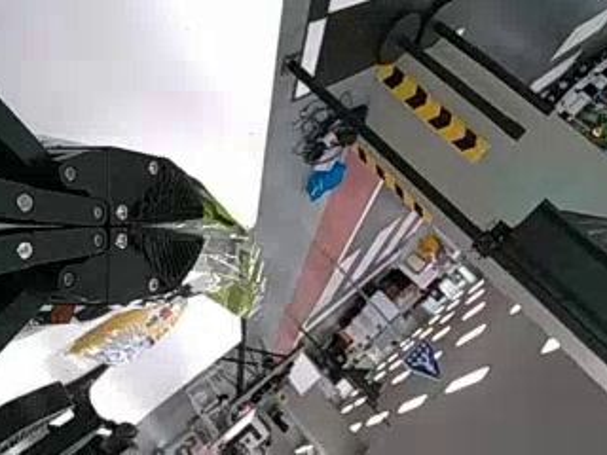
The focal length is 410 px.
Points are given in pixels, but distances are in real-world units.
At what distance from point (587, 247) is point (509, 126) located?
0.87 m

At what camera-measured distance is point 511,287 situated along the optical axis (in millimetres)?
2453

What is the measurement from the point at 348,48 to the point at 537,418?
4.37 m

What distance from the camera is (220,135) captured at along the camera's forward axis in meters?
0.61

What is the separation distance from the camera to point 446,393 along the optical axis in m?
6.96

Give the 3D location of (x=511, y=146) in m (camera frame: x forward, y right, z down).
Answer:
(2.263, 1.188, -0.462)

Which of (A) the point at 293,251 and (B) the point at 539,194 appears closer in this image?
(B) the point at 539,194

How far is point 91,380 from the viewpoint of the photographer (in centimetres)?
102.7

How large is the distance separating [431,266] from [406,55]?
29.176ft

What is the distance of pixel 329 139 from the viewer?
2.53 meters

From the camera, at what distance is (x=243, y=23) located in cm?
48.1

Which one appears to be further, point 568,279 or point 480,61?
point 480,61

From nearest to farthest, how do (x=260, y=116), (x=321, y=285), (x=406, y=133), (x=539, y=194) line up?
(x=260, y=116)
(x=539, y=194)
(x=406, y=133)
(x=321, y=285)

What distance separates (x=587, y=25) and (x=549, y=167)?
5040 mm

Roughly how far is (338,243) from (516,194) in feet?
10.12

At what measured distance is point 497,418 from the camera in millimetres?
4948

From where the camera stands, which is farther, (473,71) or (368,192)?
(368,192)

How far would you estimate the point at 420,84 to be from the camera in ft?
7.87

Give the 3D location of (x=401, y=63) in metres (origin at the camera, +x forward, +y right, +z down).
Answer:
(2.428, 0.590, -0.989)

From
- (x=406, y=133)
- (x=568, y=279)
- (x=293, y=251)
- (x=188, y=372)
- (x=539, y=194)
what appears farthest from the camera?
(x=293, y=251)

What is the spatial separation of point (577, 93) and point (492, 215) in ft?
24.09

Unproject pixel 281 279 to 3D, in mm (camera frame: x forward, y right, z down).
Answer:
(4405, -221, 553)

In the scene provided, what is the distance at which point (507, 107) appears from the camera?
2547mm
